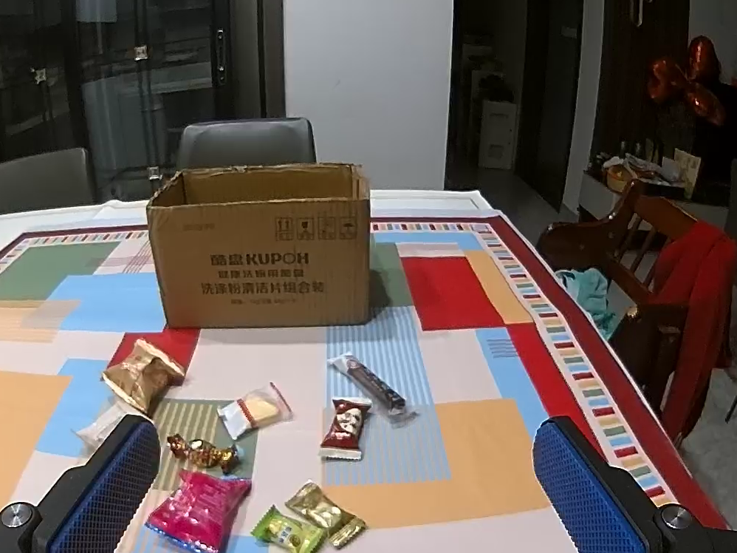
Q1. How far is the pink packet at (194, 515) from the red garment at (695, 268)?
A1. 31.5 in

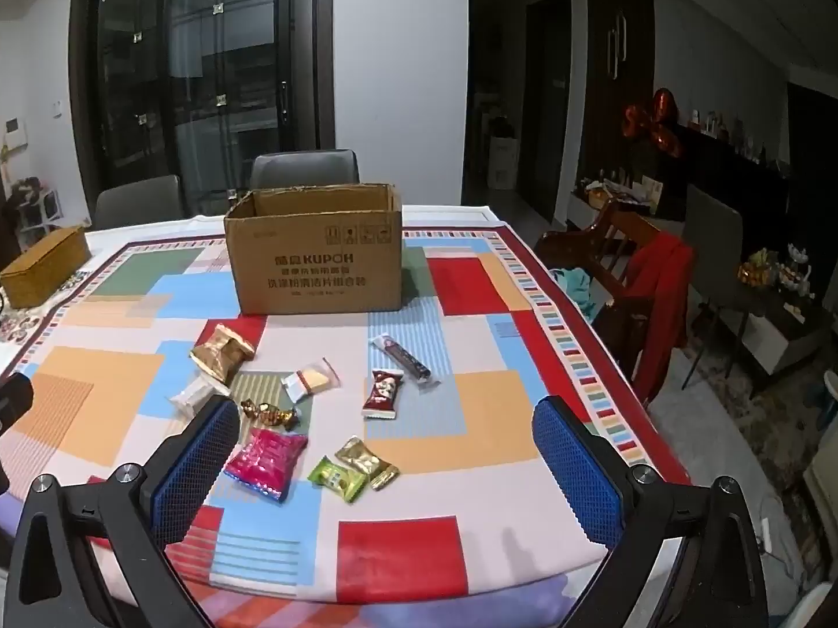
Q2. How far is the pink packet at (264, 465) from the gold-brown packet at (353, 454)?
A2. 3.3 in

